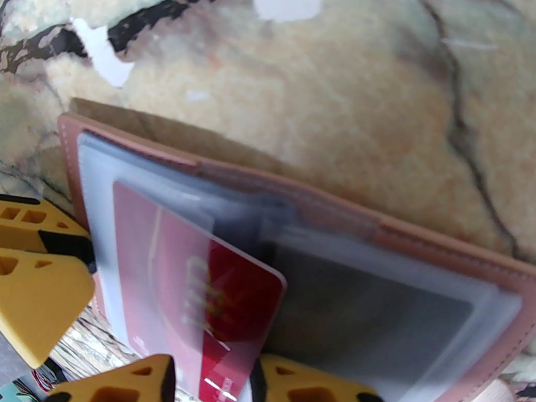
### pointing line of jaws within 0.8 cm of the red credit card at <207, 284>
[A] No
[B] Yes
A

